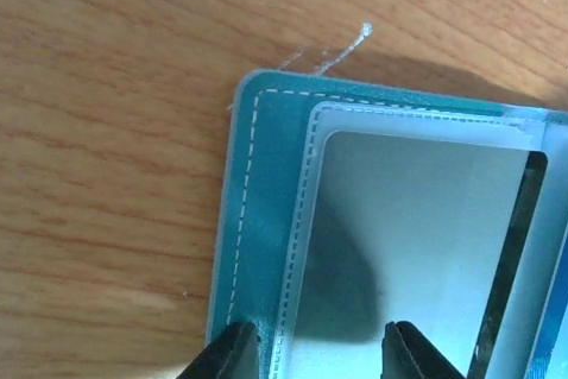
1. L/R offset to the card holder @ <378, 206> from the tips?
1.2 centimetres right
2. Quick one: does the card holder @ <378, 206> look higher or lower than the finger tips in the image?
higher
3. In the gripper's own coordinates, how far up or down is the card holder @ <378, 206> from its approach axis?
2.8 centimetres up
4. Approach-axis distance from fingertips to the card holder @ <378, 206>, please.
1.1 centimetres
